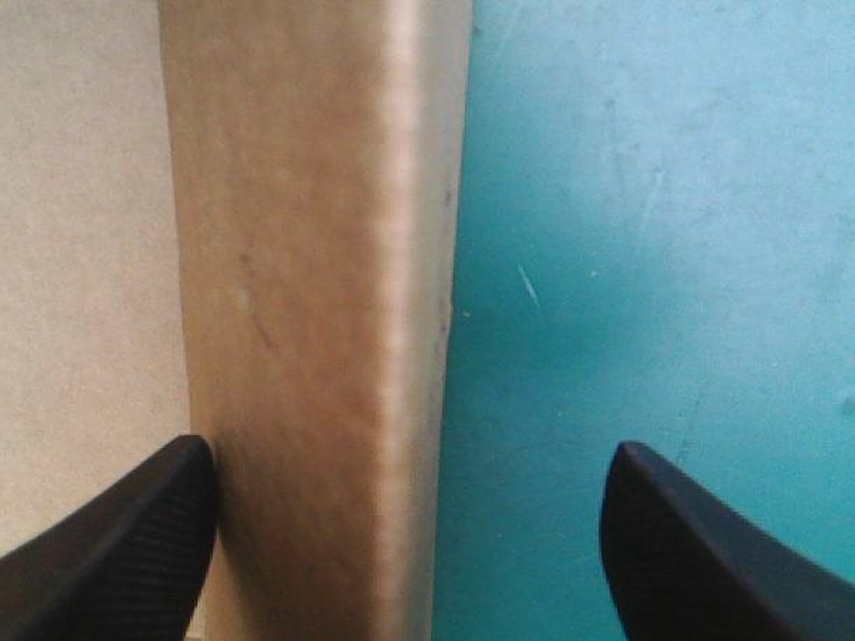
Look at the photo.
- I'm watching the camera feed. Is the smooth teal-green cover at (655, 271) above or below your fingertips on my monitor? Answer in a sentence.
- In the photo, the smooth teal-green cover at (655, 271) is above the fingertips.
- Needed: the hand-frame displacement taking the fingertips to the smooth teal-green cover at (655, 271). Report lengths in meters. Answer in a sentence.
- It needs 0.054 meters to the right, 0.026 meters up and 0.043 meters forward.
